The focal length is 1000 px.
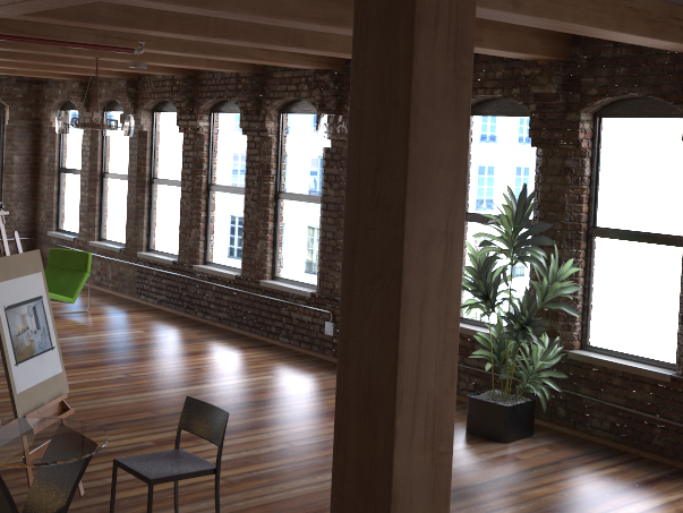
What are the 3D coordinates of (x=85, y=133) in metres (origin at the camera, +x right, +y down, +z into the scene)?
(-2.60, -1.25, 10.08)

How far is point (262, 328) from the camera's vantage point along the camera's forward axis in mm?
11902

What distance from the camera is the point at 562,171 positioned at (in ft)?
28.0

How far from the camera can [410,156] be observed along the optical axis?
3.17m

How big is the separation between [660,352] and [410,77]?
5.65 metres

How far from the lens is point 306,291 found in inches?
442

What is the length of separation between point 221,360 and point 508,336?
364cm

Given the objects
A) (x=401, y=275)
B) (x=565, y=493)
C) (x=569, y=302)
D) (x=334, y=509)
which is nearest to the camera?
(x=401, y=275)

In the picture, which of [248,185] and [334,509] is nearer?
[334,509]

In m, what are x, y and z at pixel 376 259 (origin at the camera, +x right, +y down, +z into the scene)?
(0.11, 0.01, 3.28)

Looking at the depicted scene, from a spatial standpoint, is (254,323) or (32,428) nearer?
(32,428)

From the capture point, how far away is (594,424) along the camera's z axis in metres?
8.42

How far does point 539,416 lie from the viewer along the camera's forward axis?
8.84 m

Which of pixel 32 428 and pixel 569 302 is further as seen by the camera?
pixel 569 302

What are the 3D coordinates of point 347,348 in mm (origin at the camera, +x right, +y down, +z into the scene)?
(18, 307, 3410)

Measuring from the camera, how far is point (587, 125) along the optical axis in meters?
8.40

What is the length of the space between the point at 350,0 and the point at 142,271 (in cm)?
805

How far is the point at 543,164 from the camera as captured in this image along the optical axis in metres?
8.69

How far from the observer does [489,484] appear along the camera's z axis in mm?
7226

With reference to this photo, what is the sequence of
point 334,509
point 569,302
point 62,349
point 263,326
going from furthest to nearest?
1. point 263,326
2. point 62,349
3. point 569,302
4. point 334,509

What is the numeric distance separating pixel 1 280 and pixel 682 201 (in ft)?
16.8

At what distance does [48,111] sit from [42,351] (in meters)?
10.6

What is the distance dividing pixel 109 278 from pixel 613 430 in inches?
340
